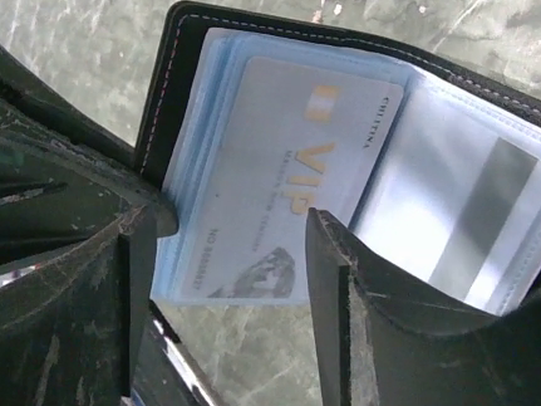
Compute the distance along the gripper's forward axis from the finger tips to the card holder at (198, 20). [metres] Round it. Format: JSON
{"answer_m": 0.03}
Based on this wrist cam shot, is the silvery rectangular VIP card at (309, 118) left of where the TCP is now? Format: JSON
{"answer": false}
how far do the fingers have to go forward to get to the silvery rectangular VIP card at (309, 118)
[metres] Round it. Format: JSON
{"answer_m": 0.03}
